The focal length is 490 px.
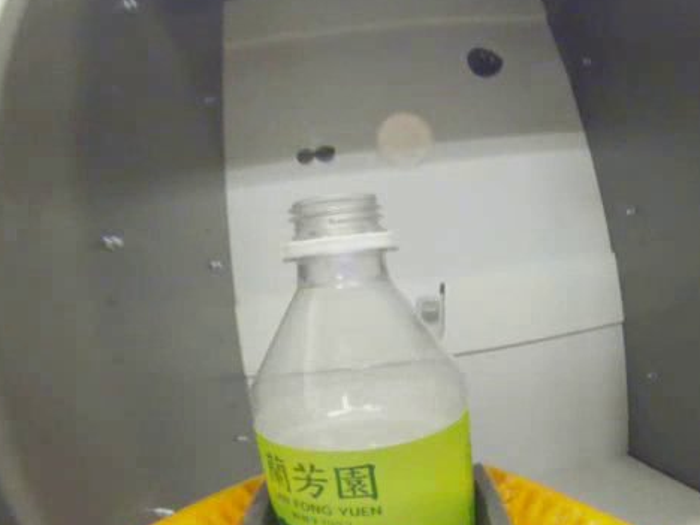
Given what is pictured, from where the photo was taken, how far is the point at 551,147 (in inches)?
17.85

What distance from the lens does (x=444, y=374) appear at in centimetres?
11.4

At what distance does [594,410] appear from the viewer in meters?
0.451

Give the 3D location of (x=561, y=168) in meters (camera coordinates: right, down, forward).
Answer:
(0.220, -0.108, 0.453)

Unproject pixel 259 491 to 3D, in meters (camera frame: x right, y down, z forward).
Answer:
(-0.027, 0.077, 0.125)

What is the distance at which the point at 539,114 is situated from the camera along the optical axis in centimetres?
45.4

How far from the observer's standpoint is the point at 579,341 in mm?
452

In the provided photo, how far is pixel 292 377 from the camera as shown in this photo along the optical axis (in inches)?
4.36

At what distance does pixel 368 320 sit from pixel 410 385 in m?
0.020

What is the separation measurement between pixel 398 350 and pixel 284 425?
0.034 meters

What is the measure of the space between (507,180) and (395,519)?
424 millimetres

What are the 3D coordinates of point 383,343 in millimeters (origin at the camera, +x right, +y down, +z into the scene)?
(8, 22, 113)

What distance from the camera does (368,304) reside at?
0.117 m

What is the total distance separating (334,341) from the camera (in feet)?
0.369

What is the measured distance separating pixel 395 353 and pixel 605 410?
46.0 centimetres

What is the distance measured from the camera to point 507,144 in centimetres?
45.7
